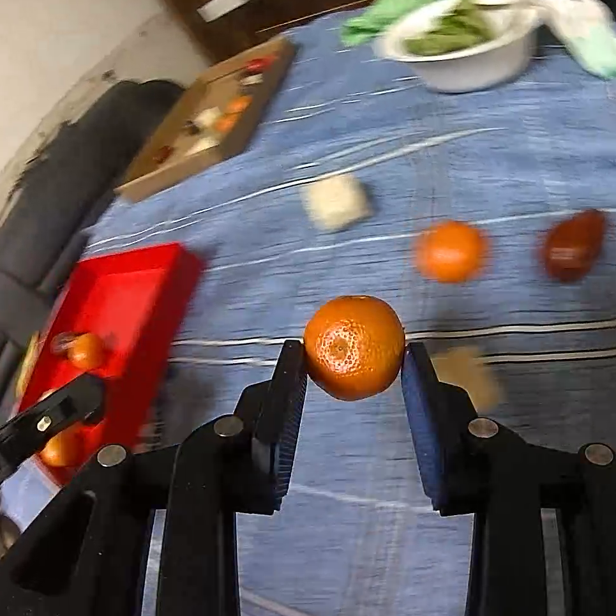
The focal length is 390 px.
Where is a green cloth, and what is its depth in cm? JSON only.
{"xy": [400, 1], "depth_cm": 46.0}
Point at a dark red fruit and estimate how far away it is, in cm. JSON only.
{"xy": [572, 244], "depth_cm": 15.9}
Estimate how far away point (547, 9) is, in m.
0.251
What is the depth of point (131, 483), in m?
0.062
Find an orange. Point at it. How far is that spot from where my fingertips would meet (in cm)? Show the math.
Where the fingertips would meet: at (353, 358), depth ≈ 12.9 cm
Orange: at (353, 346), depth ≈ 11.0 cm
Forward = object depth - fingertip depth = 11.0 - 12.9 = -1.9 cm
Right of the fingertips ≈ 0.0 cm
Down from the fingertips ≈ -0.9 cm
Total distance = √(forward² + right² + down²) = √((-1.9)² + 0.0² + (-0.9)²) = 2.1 cm
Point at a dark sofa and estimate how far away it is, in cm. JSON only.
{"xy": [55, 186], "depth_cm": 103.0}
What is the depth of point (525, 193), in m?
0.220
